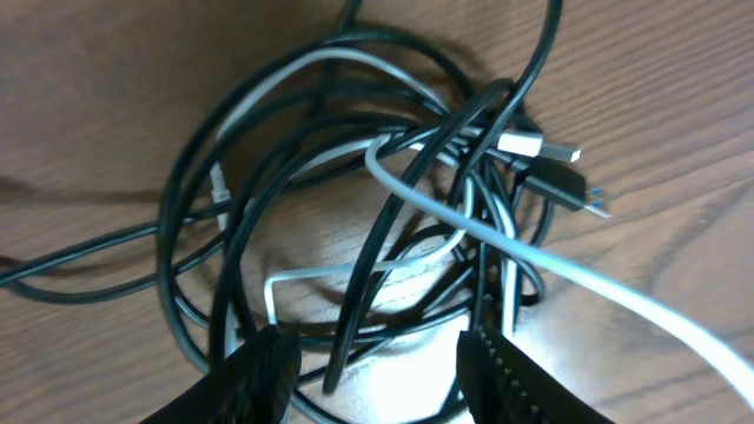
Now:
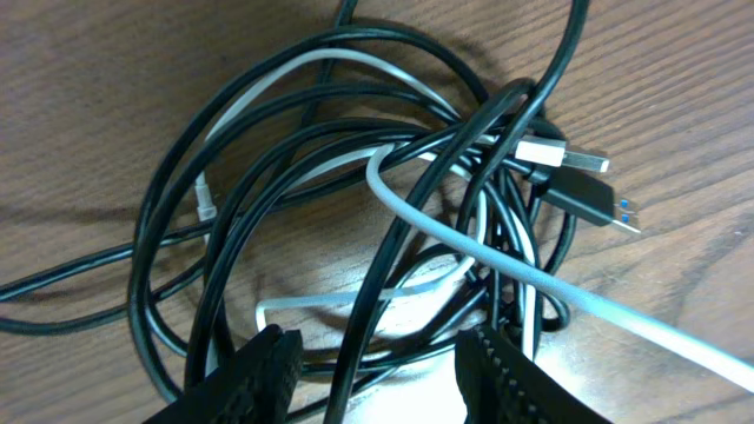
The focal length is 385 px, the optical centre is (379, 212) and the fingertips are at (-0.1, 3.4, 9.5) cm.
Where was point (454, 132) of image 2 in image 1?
[440, 125]
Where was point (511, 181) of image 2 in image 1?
[495, 171]
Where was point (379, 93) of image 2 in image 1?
[378, 90]
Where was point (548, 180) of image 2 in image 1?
[527, 169]
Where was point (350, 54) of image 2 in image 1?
[352, 55]
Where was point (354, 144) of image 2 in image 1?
[354, 135]
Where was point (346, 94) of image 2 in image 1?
[348, 92]
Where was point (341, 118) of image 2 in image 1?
[343, 112]
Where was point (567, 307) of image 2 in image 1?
[544, 284]
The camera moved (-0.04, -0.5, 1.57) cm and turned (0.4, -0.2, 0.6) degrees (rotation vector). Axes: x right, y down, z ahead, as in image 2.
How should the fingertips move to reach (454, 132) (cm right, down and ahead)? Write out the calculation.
In image 1: (440, 125)
Lens distortion: small, but the point shifts too little to triangulate reliably
Depth ≈ 12.8 cm
Right of the camera = (x - centre x) × depth / focal length = (454 - 379) × 12.8 / 385 = 2.5 cm
Down from the camera = (y - centre y) × depth / focal length = (132 - 212) × 12.8 / 385 = -2.7 cm
Offset = (right, down, depth) - fingertips = (2.5, -2.7, 12.8) - (-0.1, 3.4, 9.5) = (2.6, -6.1, 3.3) cm
Between the fingers? no
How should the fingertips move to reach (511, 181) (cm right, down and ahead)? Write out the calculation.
In image 1: (495, 171)
Lens distortion: small
Without the rotation = (495, 171) rotated by (-0.4, 0.2, -0.6) degrees = (496, 172)
Disparity in x = 496 - 511 = -15 px
Pixels from centre = 496 - 379 = 117 px
Depth = (focal length × move right - pixels from centre × move ahead) / disparity = (385 × (-0.04) - 117 × 1.57) / (-15) = (-15.4 - 183.69) / (-15) = -199.09 / (-15) = 13.3 cm
Right of the camera = (x - centre x) × depth / focal length = (511 - 379) × 13.3 / 385 = 4.6 cm
Down from the camera = (y - centre y) × depth / focal length = (181 - 212) × 13.3 / 385 = -1.1 cm
Offset = (right, down, depth) - fingertips = (4.6, -1.1, 13.3) - (-0.1, 3.4, 9.5) = (4.7, -4.5, 3.8) cm
Between the fingers? no
